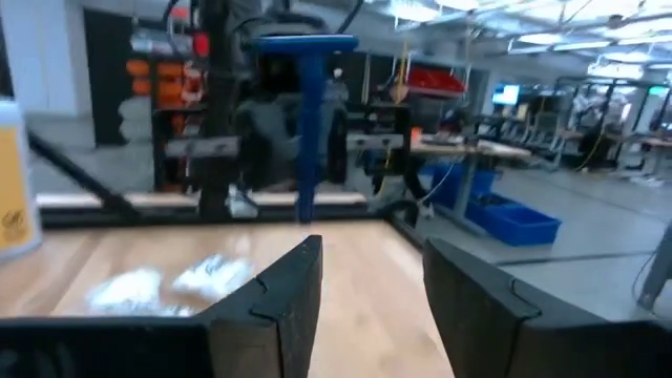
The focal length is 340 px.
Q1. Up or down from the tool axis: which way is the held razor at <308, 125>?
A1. Up.

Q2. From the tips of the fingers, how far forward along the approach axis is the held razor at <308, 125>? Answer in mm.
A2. 73 mm.

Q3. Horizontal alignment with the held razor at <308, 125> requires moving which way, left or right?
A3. Left.

